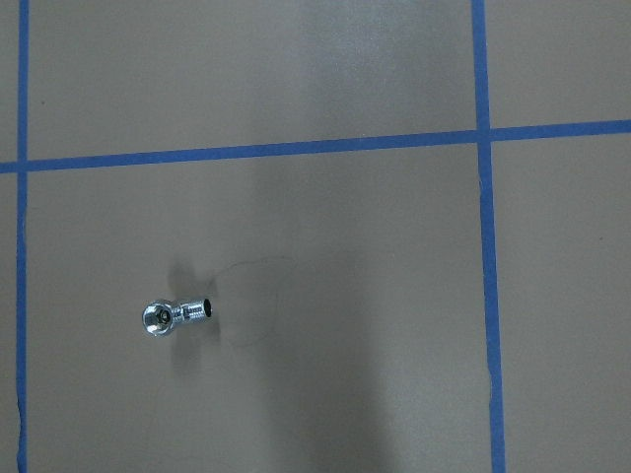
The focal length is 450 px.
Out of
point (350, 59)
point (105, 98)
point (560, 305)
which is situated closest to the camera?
point (560, 305)

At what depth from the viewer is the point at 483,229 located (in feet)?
1.188

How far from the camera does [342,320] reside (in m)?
0.373

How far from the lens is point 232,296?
386 mm

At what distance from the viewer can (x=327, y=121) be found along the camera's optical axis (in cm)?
38.0

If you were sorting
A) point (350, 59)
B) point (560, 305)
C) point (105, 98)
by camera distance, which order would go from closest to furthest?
point (560, 305)
point (350, 59)
point (105, 98)

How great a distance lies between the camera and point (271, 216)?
1.259 ft

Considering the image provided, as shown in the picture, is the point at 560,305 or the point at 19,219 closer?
the point at 560,305

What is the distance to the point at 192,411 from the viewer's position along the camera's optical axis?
0.386 m

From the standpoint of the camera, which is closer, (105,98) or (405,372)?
(405,372)

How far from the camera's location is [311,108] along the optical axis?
383mm

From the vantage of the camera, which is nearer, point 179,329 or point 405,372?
point 405,372

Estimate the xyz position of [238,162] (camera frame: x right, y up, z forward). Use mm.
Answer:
(-66, 62, 389)

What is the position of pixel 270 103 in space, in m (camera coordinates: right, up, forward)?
(-0.038, 0.111, 0.387)

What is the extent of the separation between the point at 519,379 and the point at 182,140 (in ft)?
1.113

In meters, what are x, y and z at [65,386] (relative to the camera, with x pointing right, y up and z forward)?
(-0.221, -0.134, 0.401)

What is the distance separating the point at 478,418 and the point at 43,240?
401 mm

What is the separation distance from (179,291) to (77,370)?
117mm

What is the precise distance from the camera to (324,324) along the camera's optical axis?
0.375 m

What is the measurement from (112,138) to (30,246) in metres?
0.124

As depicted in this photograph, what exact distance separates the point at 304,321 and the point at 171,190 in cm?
16.1

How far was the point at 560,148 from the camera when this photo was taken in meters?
0.357
